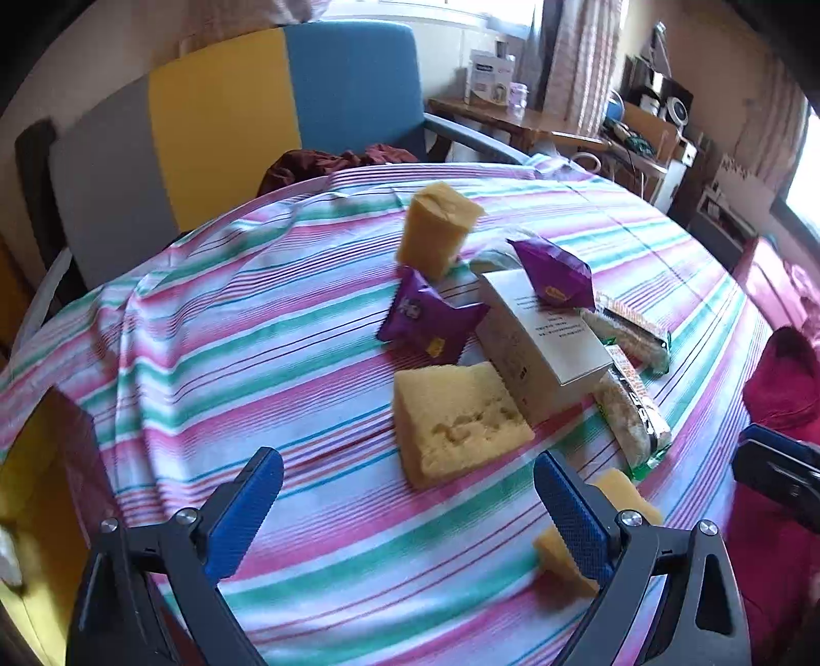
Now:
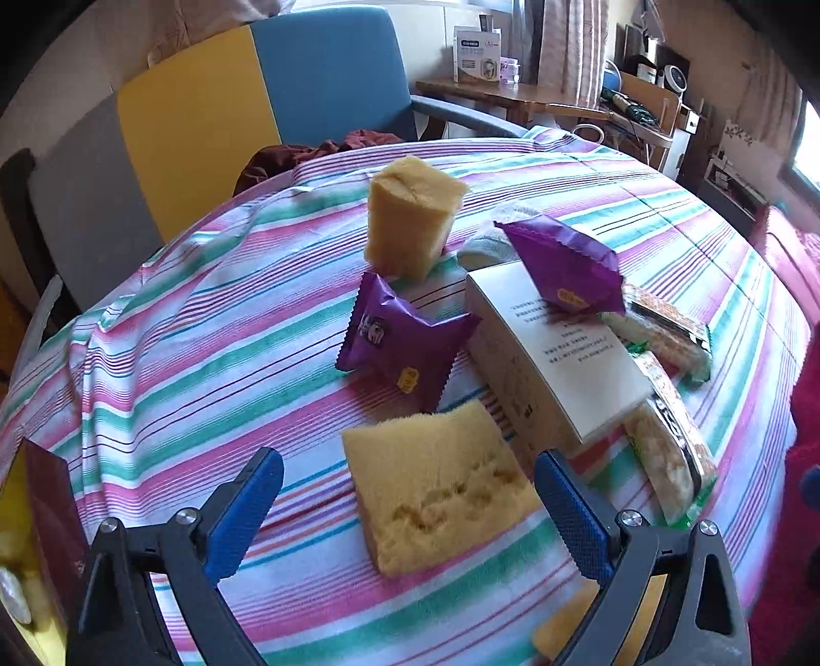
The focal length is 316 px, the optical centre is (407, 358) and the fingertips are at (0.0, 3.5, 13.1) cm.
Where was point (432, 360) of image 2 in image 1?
[454, 334]
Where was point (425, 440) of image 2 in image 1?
[453, 382]
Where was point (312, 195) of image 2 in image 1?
[348, 202]
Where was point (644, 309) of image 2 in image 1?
[614, 314]
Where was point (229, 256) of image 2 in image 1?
[273, 245]
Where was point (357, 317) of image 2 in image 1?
[398, 300]
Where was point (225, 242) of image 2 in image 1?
[267, 232]
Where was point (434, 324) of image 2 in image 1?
[458, 307]
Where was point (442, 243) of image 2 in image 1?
[457, 252]
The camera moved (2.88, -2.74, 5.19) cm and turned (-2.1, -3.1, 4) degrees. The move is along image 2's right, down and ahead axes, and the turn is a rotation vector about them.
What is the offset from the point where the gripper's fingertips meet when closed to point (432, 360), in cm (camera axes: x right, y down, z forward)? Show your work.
In image 1: (454, 334)
Lens distortion: small
Without the rotation = (454, 334) rotated by (2.1, 3.1, -4) degrees = (470, 318)
Disparity in y = 318 - 360 = -42 px
Pixels from centre = 318 - 358 = -40 px
Depth = (focal length × move down - pixels from centre × move ahead) / disparity = (316 × (-2.74) - (-40) × 5.19) / (-42) = (-865.84 - (-207.6)) / (-42) = -658.24 / (-42) = 15.7 cm
Right of the camera = (x - centre x) × depth / focal length = (432 - 407) × 15.7 / 316 = 1.2 cm
Down from the camera = (y - centre y) × depth / focal length = (360 - 358) × 15.7 / 316 = 0.1 cm
Offset = (right, down, depth) - fingertips = (1.2, 0.1, 15.7) - (0.0, 3.5, 13.1) = (1.2, -3.4, 2.6) cm
Would closing now pinch that exact spot? no
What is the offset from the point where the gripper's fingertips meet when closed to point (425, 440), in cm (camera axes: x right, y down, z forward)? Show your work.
In image 1: (453, 382)
Lens distortion: small
Without the rotation = (453, 382) rotated by (2.1, 3.1, -4) degrees = (472, 367)
Disparity in y = 367 - 440 = -73 px
Pixels from centre = 367 - 358 = 9 px
Depth = (focal length × move down - pixels from centre × move ahead) / disparity = (316 × (-2.74) - 9 × 5.19) / (-73) = (-865.84 - 46.71) / (-73) = -912.55 / (-73) = 12.5 cm
Right of the camera = (x - centre x) × depth / focal length = (425 - 407) × 12.5 / 316 = 0.7 cm
Down from the camera = (y - centre y) × depth / focal length = (440 - 358) × 12.5 / 316 = 3.2 cm
Offset = (right, down, depth) - fingertips = (0.7, 3.2, 12.5) - (0.0, 3.5, 13.1) = (0.7, -0.3, -0.6) cm
Would closing now pinch that exact spot? yes
